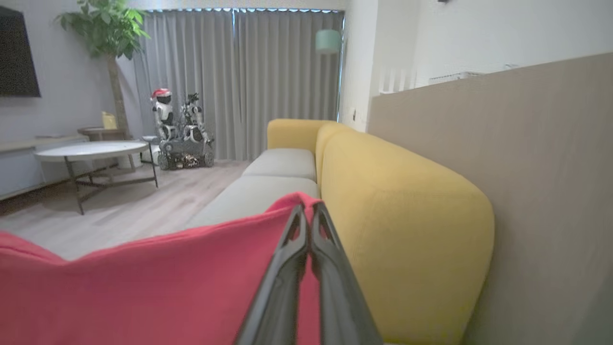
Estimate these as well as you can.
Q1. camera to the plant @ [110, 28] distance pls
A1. approximately 246 cm

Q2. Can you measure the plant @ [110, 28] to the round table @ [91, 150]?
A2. approximately 168 cm

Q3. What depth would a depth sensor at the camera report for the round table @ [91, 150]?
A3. approximately 179 cm

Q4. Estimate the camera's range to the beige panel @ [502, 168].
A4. approximately 49 cm

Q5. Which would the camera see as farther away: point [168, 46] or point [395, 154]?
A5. point [168, 46]

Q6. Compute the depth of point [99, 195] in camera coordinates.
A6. approximately 212 cm

